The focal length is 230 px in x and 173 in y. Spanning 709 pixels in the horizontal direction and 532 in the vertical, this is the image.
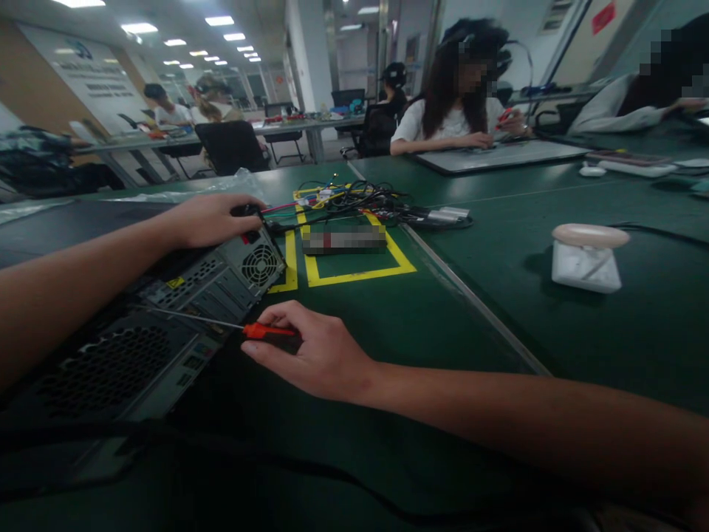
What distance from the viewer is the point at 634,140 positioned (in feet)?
3.70

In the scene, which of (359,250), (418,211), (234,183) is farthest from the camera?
(234,183)

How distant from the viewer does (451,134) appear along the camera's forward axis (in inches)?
40.91

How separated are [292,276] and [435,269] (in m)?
0.25

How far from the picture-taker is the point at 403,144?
3.319ft

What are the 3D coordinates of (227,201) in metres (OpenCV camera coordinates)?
(-0.145, -0.097, 0.258)

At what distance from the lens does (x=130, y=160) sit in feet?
8.04

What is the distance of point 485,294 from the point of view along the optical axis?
14.01 inches

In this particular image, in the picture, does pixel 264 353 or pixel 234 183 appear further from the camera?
pixel 234 183

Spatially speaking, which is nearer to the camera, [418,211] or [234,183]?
[418,211]

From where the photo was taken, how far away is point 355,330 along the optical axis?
315 millimetres

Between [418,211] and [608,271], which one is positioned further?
[418,211]

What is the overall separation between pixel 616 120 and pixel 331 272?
4.832 ft

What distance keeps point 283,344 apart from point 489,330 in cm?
25.1

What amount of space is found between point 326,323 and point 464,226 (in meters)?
0.44

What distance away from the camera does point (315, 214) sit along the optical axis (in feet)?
2.00

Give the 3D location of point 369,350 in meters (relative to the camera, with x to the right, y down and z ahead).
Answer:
(0.018, 0.141, 0.293)

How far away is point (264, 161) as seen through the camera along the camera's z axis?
2223 mm

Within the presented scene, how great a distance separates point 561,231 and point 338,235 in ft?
1.25

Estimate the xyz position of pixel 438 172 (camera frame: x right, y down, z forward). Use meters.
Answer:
(0.287, -0.429, 0.826)

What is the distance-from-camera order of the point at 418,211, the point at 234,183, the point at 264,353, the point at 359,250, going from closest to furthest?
1. the point at 264,353
2. the point at 359,250
3. the point at 418,211
4. the point at 234,183

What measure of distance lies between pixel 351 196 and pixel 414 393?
580 mm

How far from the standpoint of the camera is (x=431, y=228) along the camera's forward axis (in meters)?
0.51
